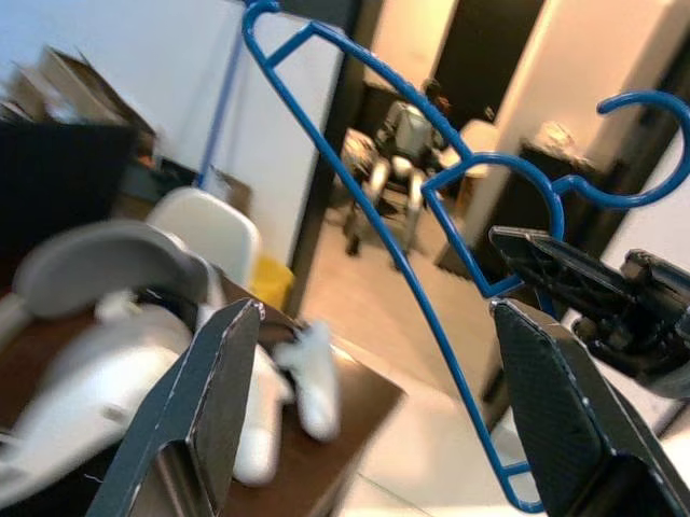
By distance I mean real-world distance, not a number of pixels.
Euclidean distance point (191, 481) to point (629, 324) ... 8 in.
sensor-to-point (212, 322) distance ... 4 in.
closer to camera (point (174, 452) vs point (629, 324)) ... Point (174, 452).
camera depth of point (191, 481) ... 3 in.
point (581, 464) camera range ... 3 in.
